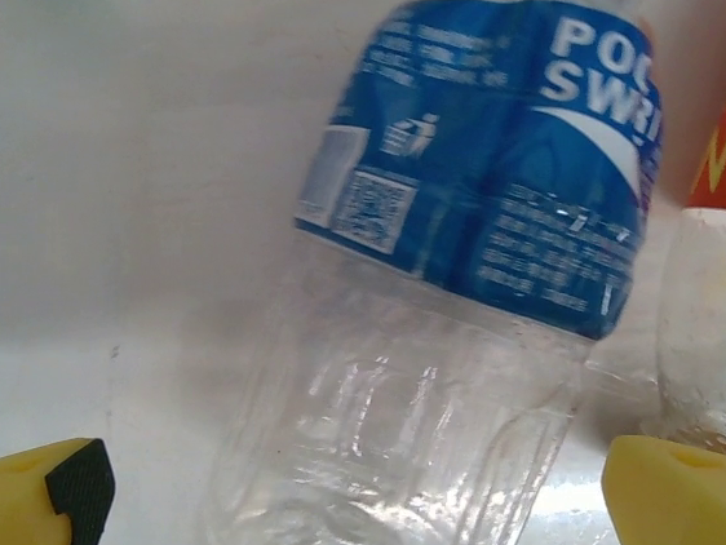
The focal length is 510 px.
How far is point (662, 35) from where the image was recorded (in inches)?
5.26

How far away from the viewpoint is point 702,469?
76 millimetres

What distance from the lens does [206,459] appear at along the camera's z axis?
0.140 m

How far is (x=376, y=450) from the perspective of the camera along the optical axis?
0.461ft

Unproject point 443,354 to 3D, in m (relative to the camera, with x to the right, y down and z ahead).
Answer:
(0.022, 0.022, 0.138)

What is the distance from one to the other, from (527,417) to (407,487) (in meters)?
0.039

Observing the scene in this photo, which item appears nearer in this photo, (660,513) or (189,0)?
(660,513)

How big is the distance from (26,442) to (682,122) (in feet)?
0.652

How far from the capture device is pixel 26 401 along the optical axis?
5.39 inches

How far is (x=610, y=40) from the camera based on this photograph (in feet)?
0.276

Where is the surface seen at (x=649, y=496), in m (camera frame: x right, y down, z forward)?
(0.046, 0.036, 0.082)

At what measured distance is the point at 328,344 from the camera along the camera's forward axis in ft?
0.452

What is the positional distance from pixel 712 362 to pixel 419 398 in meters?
0.081

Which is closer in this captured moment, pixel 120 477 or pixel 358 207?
pixel 358 207

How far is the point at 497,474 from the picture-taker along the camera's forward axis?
0.466ft

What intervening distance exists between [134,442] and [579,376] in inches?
4.90

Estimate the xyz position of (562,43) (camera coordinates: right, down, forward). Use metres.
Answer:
(0.033, -0.037, 0.083)

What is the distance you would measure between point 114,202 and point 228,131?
3.6cm

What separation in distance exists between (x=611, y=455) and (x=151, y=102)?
0.436 feet

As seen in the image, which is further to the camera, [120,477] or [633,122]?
[120,477]

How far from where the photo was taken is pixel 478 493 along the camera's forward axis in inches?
5.60
